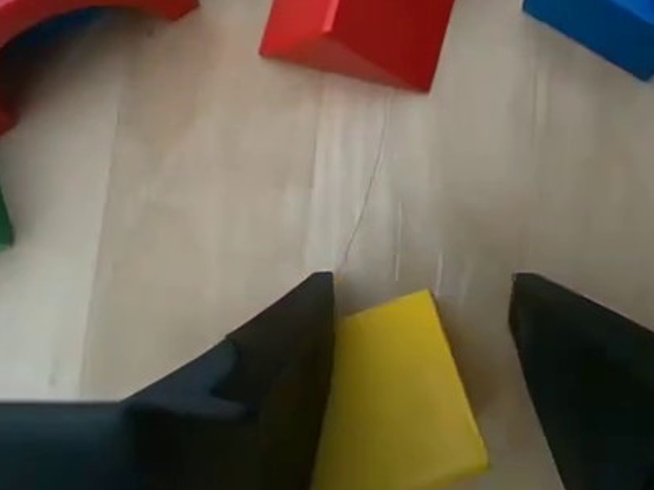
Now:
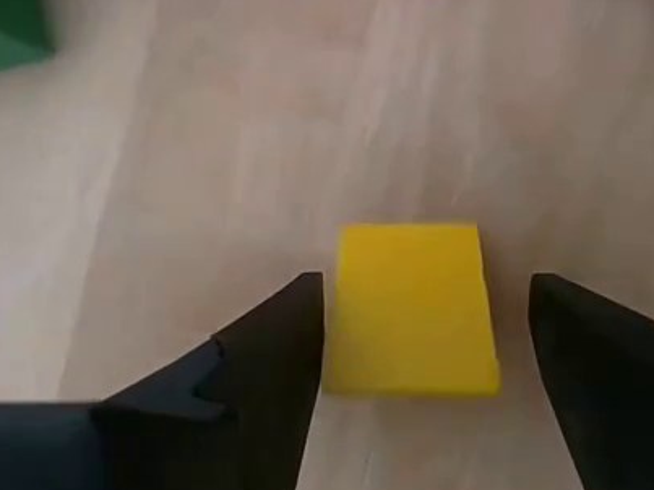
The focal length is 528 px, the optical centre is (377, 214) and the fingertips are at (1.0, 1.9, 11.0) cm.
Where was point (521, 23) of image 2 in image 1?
[468, 132]
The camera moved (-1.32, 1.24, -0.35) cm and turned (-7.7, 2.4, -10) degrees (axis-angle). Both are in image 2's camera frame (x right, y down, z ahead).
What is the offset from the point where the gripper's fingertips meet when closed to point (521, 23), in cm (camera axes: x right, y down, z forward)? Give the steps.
Match in image 1: (468, 132)
Lens distortion: small
Without the rotation = (468, 132) rotated by (7.7, -2.4, 10) degrees = (467, 74)
Shift in x = 467 - 521 = -54 px
Pixels from centre = 467 - 377 = 90 px
Depth = (focal length * move right - pixels from centre * move ahead) / shift = (528 * (-1.32) - 90 * (-0.35)) / (-54) = (-696.96 - (-31.5)) / (-54) = -665.46 / (-54) = 12.3 cm
Right of the camera = (x - centre x) * depth / focal length = (521 - 377) * 12.3 / 528 = 3.4 cm
Down from the camera = (y - centre y) * depth / focal length = (23 - 214) * 12.3 / 528 = -4.4 cm
Offset = (right, down, depth) - fingertips = (3.4, -4.4, 12.3) - (1.0, 1.9, 11.0) = (2.4, -6.3, 1.3) cm
Between the fingers? no
